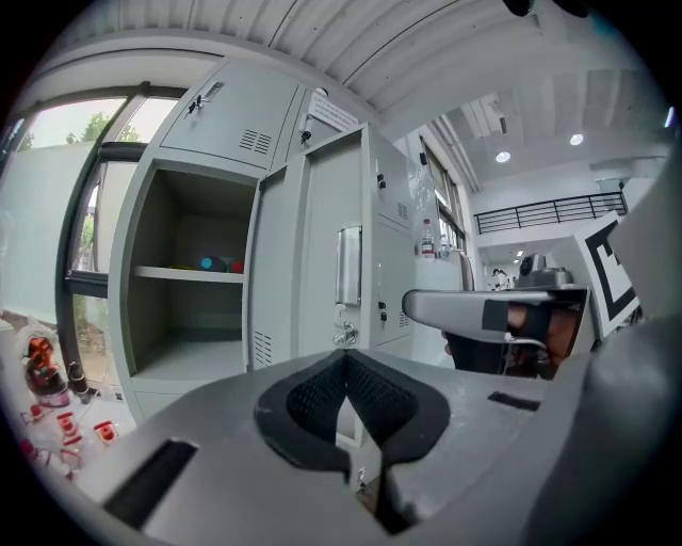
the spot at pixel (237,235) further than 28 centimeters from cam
yes
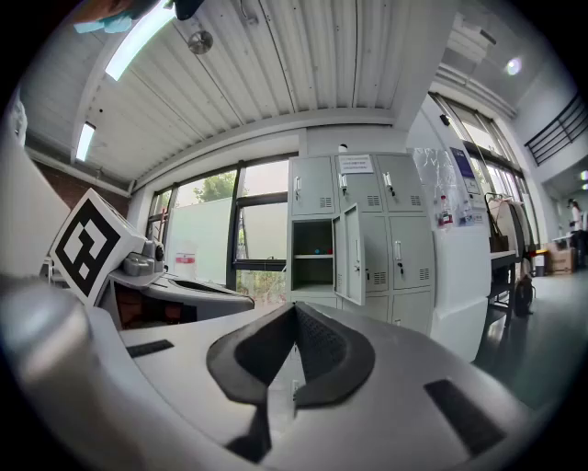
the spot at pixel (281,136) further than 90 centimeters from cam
yes
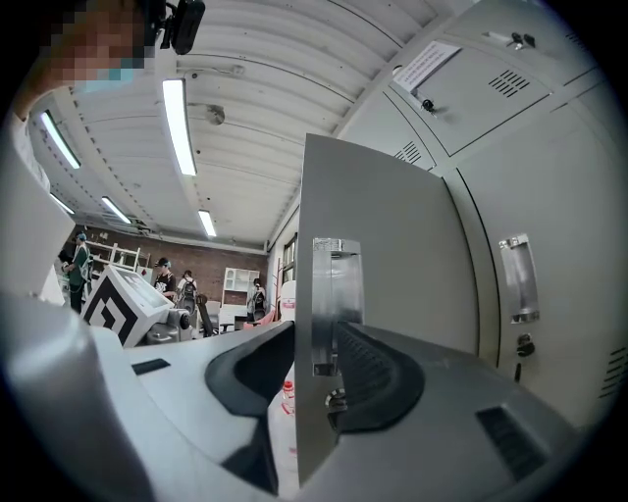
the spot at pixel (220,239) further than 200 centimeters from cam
yes
